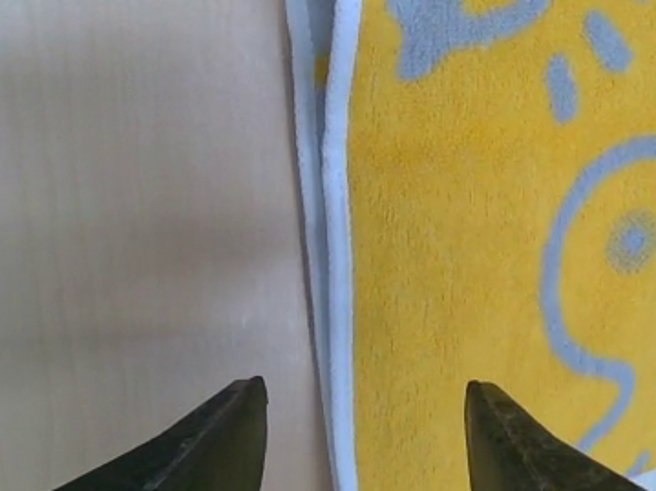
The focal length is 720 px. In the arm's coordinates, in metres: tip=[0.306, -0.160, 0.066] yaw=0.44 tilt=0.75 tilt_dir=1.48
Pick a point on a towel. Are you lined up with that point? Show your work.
Towel: pixel (609, 152)
Going straight down, the gripper lands at: (285, 329)
Gap right in the image ≈ 0.104 m
Gap up in the image ≈ 0.046 m
Image right, in the arm's axes = (cos(yaw), sin(yaw)) = (cos(0.44), sin(0.44)) = (0.905, 0.426)
Image up, in the arm's axes = (-sin(yaw), cos(yaw)) = (-0.426, 0.905)
Move = gap right * image right + gap up * image up = 0.104 * (0.905, 0.426) + 0.046 * (-0.426, 0.905) = (0.075, 0.086) m
Goal = tip + move = (0.306, -0.160) + (0.075, 0.086) = (0.381, -0.074) m
Length of the move = sqrt(0.075^2 + 0.086^2) = 0.114 m
Lined up (within 0.02 m)? 0.114 >= 0.02, so no
